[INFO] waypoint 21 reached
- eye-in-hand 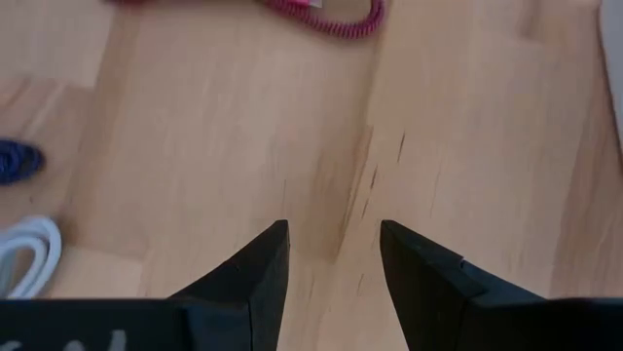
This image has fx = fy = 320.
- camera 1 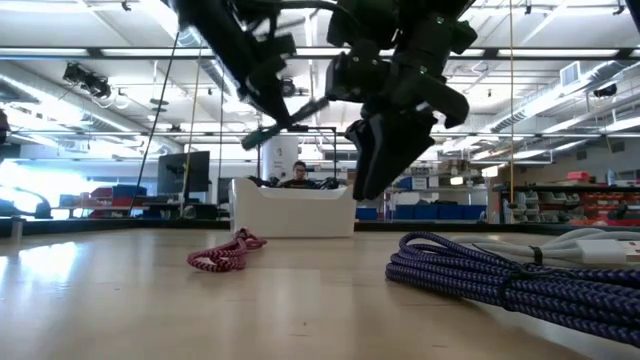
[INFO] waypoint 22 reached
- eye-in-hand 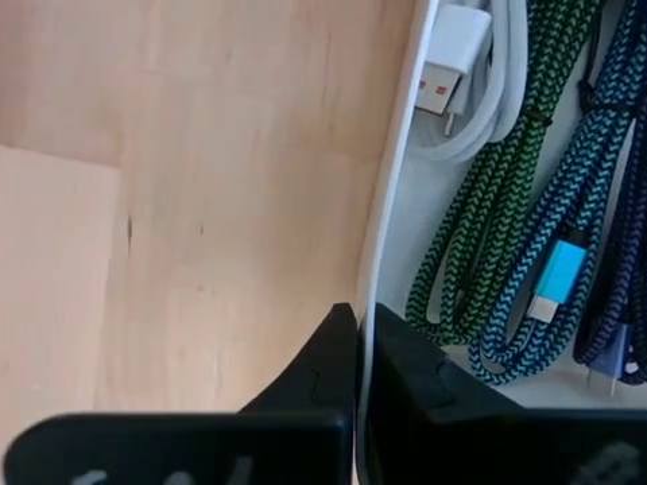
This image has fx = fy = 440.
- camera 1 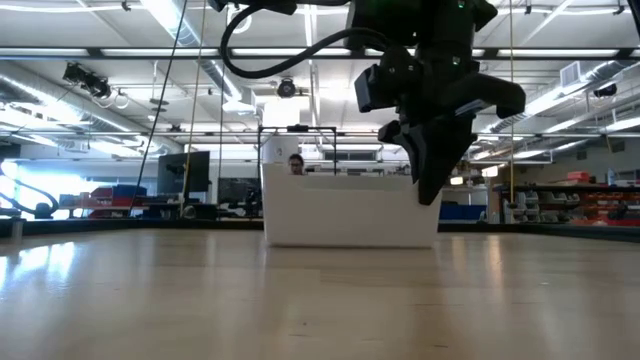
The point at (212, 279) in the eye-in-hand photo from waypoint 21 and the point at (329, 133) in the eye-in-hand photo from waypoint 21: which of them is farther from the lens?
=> The point at (329, 133) in the eye-in-hand photo from waypoint 21.
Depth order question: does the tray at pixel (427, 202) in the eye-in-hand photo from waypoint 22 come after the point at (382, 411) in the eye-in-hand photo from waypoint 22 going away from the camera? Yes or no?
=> Yes.
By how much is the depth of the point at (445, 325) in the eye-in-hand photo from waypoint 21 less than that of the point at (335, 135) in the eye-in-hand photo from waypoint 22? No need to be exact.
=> 8cm.
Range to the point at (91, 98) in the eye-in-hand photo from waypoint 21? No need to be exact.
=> 16cm.
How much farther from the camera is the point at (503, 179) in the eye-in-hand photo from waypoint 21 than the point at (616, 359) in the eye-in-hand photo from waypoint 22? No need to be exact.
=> 3cm.
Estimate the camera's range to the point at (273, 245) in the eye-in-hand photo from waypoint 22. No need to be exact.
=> 15cm.
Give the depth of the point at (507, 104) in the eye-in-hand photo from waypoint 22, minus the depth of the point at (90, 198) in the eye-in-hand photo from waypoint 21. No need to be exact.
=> -4cm.
